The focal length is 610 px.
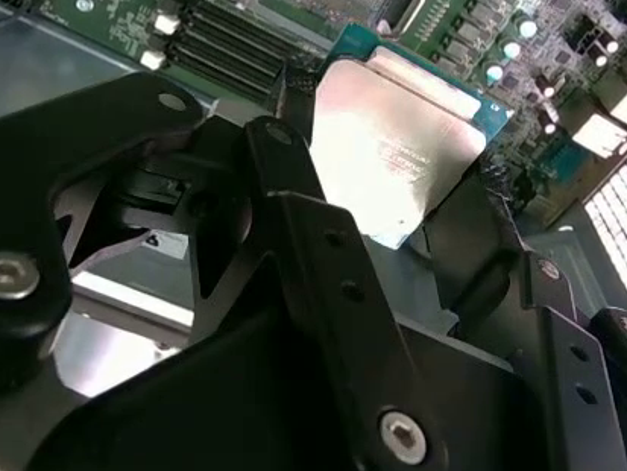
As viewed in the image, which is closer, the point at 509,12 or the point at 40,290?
the point at 40,290

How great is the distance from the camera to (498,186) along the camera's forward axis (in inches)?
5.64

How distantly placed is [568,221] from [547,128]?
5.0cm

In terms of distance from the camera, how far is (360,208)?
0.517 ft

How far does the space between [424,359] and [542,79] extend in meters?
0.251

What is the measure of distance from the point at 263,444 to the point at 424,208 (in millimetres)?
102

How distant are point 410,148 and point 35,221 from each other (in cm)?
9.4

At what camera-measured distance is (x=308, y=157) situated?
0.107 m

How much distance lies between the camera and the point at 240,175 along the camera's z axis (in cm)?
10.4

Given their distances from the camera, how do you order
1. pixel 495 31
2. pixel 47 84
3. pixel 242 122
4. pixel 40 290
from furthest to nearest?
pixel 495 31, pixel 47 84, pixel 242 122, pixel 40 290

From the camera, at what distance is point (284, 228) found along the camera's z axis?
85 millimetres

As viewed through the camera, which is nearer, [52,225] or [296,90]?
[52,225]

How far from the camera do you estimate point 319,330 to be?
0.071m

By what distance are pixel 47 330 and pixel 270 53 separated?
0.253m

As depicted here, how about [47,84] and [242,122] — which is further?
[47,84]

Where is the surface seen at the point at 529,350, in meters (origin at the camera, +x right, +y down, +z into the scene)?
(0.033, 0.018, 0.094)

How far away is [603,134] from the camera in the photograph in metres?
0.284

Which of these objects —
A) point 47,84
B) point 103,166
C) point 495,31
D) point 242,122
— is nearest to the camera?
point 103,166

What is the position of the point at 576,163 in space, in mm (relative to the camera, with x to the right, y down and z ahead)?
(140, -39, 314)

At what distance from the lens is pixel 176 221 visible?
10.7 centimetres

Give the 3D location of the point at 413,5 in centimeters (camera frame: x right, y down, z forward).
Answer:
(4.7, -10.9, 27.5)

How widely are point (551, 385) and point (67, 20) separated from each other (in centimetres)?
28.8

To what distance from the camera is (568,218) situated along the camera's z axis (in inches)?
12.20
